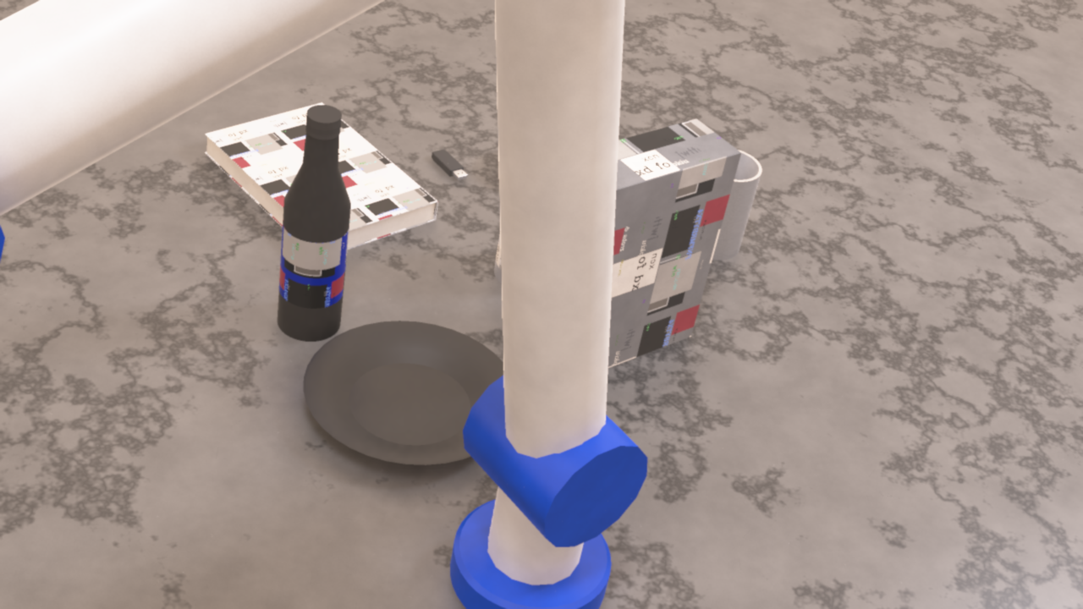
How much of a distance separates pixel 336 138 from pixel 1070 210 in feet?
3.17

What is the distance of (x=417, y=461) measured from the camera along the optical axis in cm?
127.8

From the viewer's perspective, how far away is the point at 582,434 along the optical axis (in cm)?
107.0

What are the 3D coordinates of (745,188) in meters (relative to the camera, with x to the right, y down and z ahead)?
(0.213, -0.121, 1.565)

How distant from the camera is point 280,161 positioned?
1595 mm

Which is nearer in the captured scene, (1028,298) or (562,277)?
(562,277)

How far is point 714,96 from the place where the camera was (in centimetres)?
190.3

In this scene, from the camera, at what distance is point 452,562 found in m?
1.20

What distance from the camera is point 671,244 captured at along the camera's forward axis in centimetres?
138.8

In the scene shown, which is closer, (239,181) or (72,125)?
(72,125)

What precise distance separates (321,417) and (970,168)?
94.6 cm

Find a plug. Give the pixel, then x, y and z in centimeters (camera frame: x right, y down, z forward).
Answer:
(448, 164), at (-10.3, -15.6, 167.0)

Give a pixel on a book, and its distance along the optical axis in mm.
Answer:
[363, 168], 1609 mm

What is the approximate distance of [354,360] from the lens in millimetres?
1384

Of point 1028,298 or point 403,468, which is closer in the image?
point 403,468

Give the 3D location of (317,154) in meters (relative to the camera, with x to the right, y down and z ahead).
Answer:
(-0.194, -0.130, 1.301)

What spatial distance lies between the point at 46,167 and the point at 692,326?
910 mm

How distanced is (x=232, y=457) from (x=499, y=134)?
49.6cm

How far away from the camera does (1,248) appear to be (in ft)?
2.16
